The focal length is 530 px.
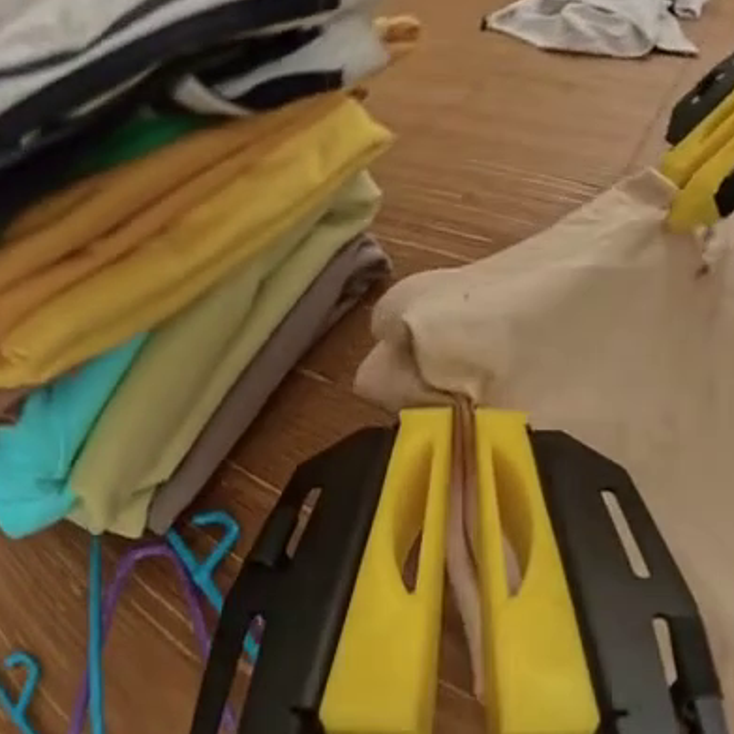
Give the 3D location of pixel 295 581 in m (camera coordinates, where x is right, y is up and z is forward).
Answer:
(-0.012, -0.033, 0.080)

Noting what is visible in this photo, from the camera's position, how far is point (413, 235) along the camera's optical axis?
1.351ft

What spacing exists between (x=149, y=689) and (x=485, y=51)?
786 mm

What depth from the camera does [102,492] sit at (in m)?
0.238

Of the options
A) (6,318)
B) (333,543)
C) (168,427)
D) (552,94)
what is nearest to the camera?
(333,543)

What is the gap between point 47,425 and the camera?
0.224m

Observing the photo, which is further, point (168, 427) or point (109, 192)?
point (168, 427)

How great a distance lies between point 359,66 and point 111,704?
0.337m

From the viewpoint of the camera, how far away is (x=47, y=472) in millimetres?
224

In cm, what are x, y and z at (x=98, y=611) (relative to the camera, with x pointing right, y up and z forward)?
(-14.9, -12.4, 24.8)

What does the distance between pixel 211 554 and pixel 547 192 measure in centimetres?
36.9

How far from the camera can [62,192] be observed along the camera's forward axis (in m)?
0.177

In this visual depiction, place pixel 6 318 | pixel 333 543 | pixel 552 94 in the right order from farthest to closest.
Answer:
pixel 552 94, pixel 6 318, pixel 333 543

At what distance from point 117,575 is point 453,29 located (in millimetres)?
846

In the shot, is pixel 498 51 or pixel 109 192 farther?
pixel 498 51

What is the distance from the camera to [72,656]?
10.40 inches

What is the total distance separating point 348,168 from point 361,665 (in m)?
0.272

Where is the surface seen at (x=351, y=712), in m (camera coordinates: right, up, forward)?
(-0.004, -0.045, 0.060)

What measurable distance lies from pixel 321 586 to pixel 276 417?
0.845 ft

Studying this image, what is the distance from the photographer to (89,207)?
18.5 cm

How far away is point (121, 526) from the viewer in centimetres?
27.2

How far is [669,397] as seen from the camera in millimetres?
254

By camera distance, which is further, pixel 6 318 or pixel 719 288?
pixel 719 288
